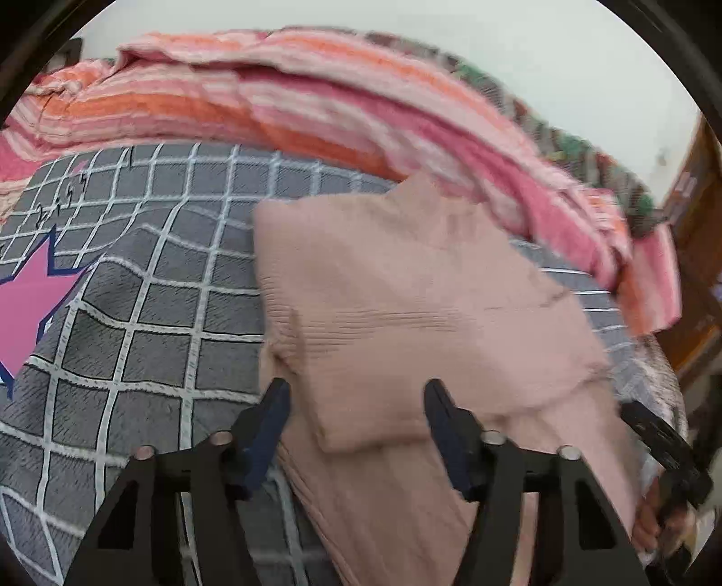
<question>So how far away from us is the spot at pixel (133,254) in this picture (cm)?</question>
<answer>It's about 13.7 cm away.</answer>
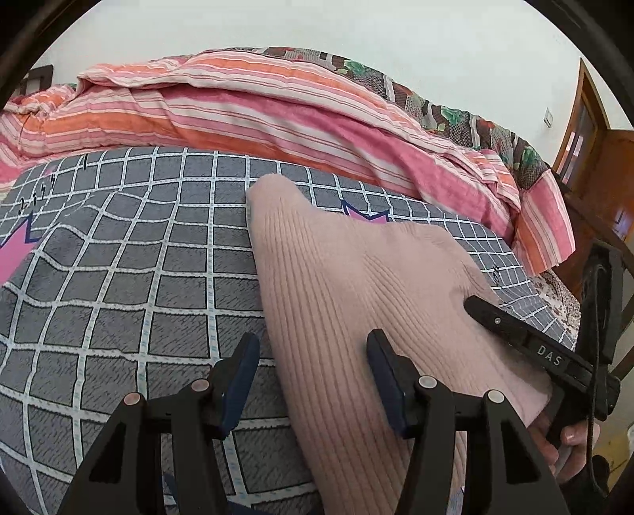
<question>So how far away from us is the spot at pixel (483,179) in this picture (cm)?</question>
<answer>It's about 41.8 cm away.</answer>
